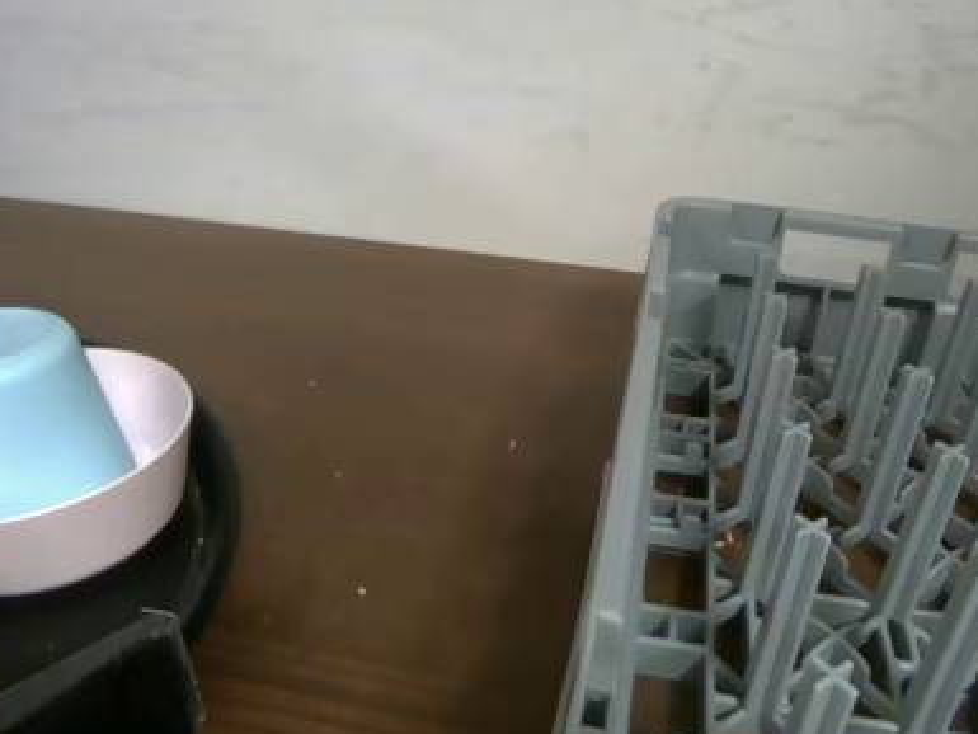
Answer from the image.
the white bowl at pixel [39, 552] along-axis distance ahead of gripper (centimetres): 15.5
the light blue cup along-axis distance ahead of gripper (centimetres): 17.3
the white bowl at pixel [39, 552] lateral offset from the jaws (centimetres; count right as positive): -18.8
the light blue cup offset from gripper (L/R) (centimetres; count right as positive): -19.8
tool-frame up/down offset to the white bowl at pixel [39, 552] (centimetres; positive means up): -10.5
